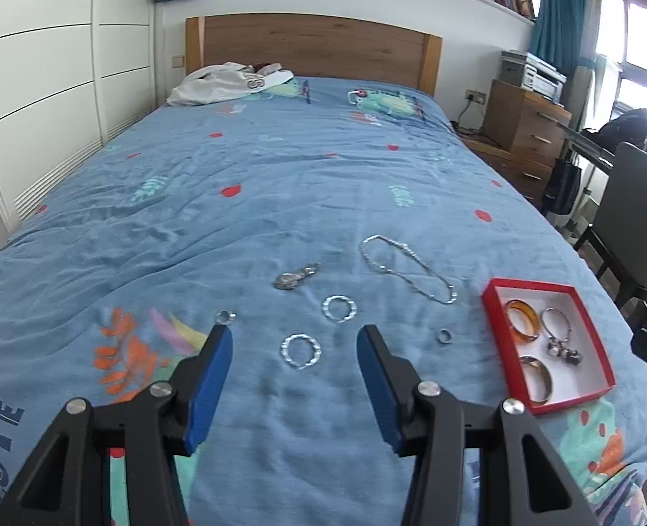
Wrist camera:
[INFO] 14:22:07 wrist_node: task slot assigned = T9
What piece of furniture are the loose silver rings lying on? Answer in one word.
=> Bed
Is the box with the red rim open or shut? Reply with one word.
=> Open
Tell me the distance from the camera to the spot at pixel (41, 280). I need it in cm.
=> 32.5
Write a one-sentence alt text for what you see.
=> Two dark gripper jaws with blue pads reach over a blue patterned bedspread scattered with jewellery, beside a red-edged box holding more pieces.
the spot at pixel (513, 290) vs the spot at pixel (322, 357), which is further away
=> spot at pixel (513, 290)
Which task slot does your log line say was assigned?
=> Task slot T9
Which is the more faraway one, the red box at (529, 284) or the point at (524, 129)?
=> point at (524, 129)
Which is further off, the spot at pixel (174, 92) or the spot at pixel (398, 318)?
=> spot at pixel (174, 92)
